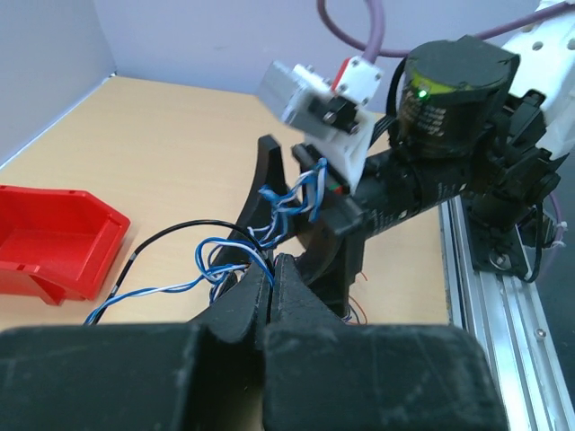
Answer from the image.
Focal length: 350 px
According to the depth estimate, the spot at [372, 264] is 19 inches from the camera.
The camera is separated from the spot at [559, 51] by 10 inches.
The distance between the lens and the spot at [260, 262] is 5 inches.
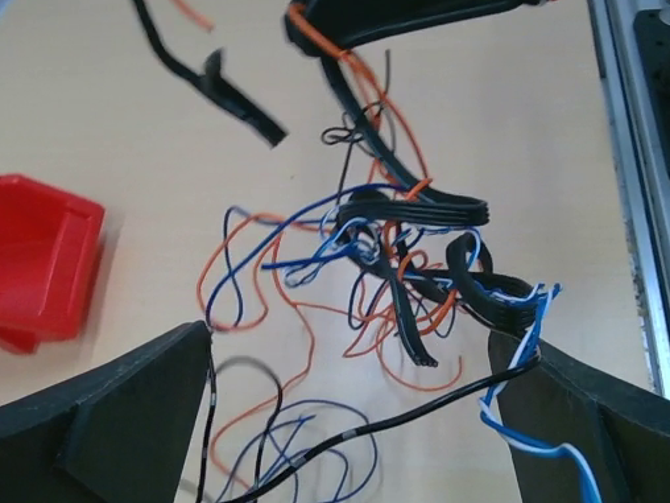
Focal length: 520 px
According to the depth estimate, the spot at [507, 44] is 20 inches from the camera.
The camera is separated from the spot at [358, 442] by 13 inches.
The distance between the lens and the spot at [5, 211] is 17 inches.
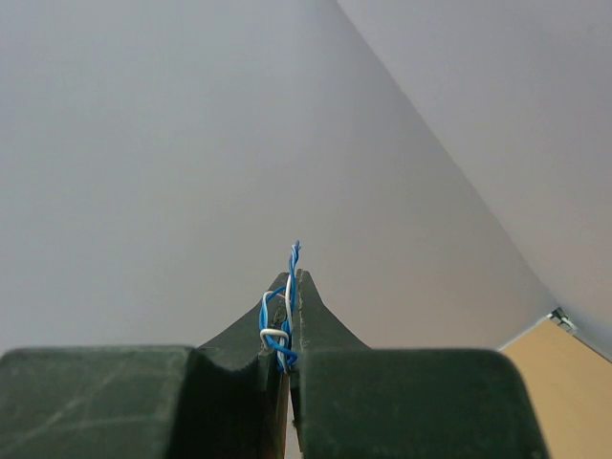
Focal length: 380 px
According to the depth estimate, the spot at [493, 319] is 32 inches from the camera.
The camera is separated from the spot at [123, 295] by 30 inches.
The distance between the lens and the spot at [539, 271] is 30 inches.
